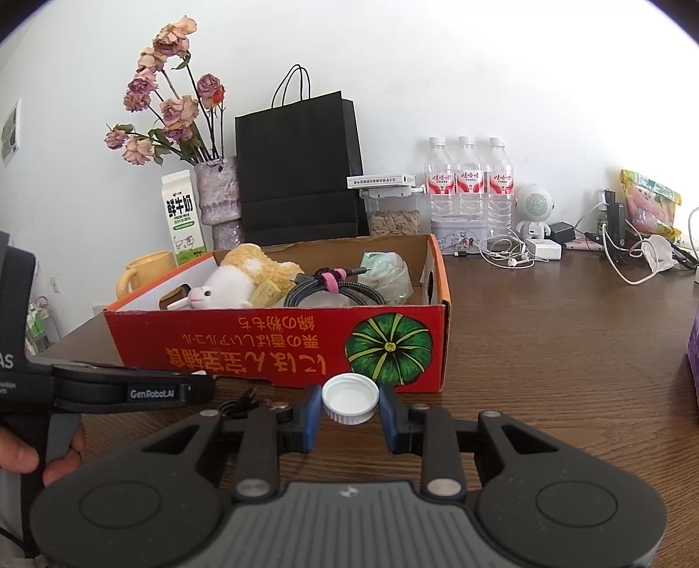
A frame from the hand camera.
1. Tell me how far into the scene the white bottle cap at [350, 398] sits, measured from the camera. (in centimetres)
14.0
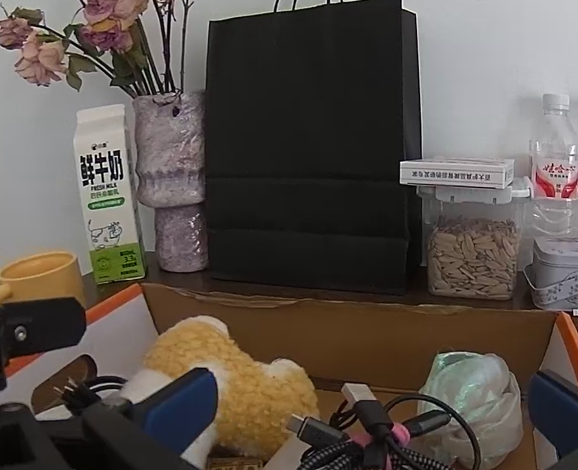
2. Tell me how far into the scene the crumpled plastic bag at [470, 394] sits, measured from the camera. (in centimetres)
22.4
